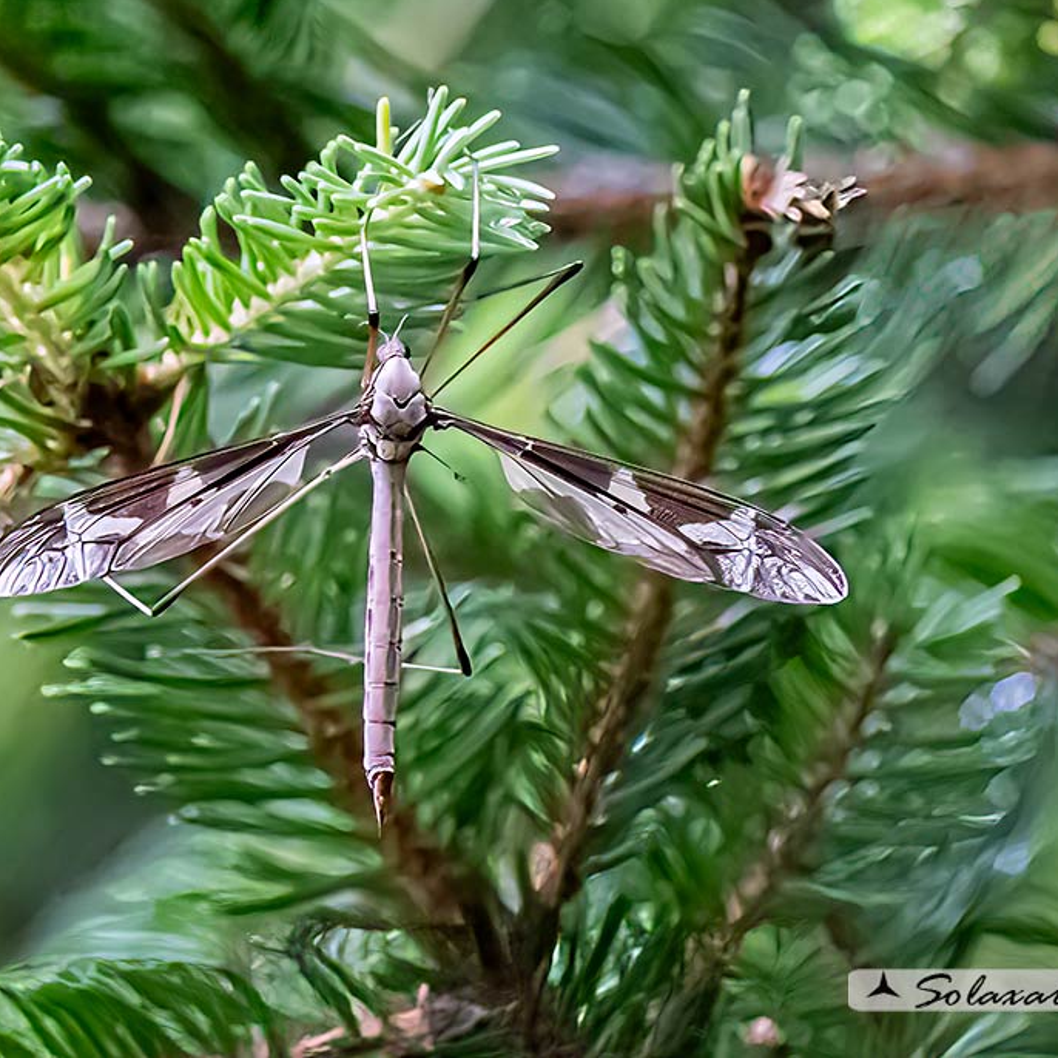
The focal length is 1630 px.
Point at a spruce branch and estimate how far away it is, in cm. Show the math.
Location: (650, 589)
Endpoints: (540, 960), (725, 151)
Span in the image = sqrt((725 - 540)^2 + (960 - 151)^2) = 830 px
Physical span: about 5.3 cm
Distance from the camera = focal length * physical span / span in the image = 1630 * 5.3 / 830 = 10.4 cm
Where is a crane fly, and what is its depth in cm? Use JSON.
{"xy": [386, 449], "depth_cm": 11.0}
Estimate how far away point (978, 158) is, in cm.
14.0
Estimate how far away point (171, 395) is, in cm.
10.2
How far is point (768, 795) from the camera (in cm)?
10.6
